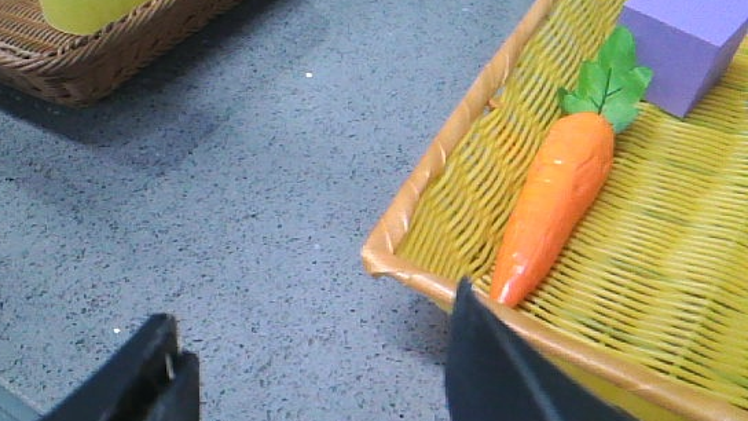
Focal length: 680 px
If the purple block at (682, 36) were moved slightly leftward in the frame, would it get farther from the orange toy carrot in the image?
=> no
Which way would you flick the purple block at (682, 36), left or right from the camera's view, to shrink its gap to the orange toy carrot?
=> left
